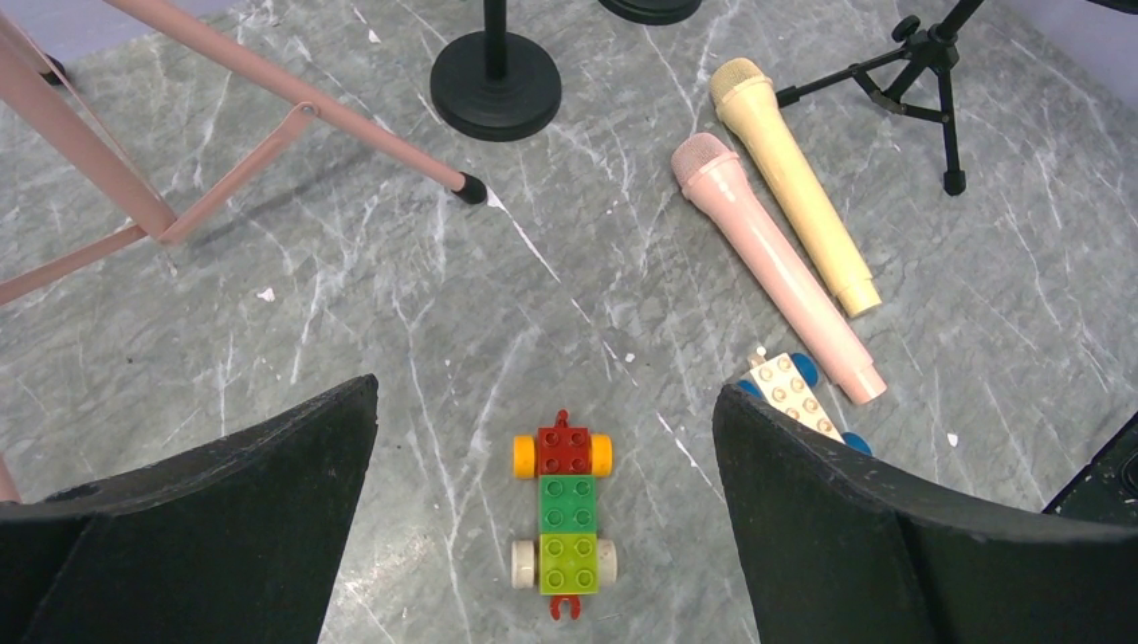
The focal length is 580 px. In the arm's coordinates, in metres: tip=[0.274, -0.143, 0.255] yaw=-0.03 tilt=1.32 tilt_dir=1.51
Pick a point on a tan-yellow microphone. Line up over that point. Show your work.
Tan-yellow microphone: pixel (745, 99)
Going straight down, the gripper lands at: (518, 511)
Offset right in the picture ≈ 0.169 m
Offset up in the picture ≈ 0.317 m
Picture right, in the arm's axes = (cos(yaw), sin(yaw)) = (cos(-0.03), sin(-0.03)) = (1.000, -0.030)
Picture up, in the arm's axes = (-sin(yaw), cos(yaw)) = (0.030, 1.000)
Move = offset right · picture right + offset up · picture up = 0.169 · (1.000, -0.030) + 0.317 · (0.030, 1.000) = (0.179, 0.312) m
Target = tip + move = (0.274, -0.143) + (0.179, 0.312) = (0.453, 0.169) m
Length of the move = √(0.179² + 0.312²) = 0.360 m
Lined up before moving (within 0.02 m)? 0.360 ≥ 0.02, so no
